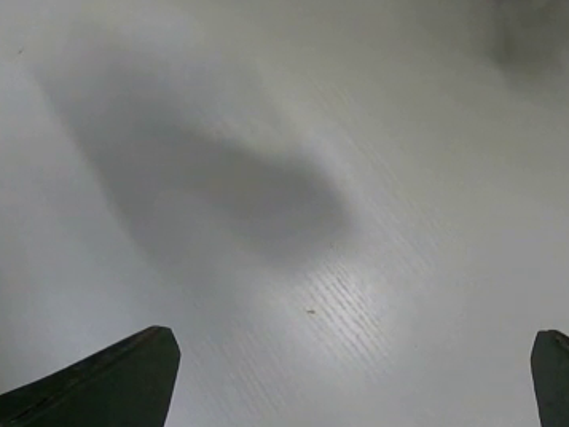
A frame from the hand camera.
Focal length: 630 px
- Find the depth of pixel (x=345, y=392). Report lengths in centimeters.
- The camera is 37.9 centimeters from pixel (x=345, y=392).
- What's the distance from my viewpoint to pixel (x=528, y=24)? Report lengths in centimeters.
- Roughly 43.8 centimeters.
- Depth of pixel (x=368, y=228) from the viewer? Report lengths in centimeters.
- Maybe 41.1 centimeters.
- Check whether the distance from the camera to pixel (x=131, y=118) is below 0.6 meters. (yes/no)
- yes
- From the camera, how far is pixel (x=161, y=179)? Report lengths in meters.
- 0.454 meters from the camera.
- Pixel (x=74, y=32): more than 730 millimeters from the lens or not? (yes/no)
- no
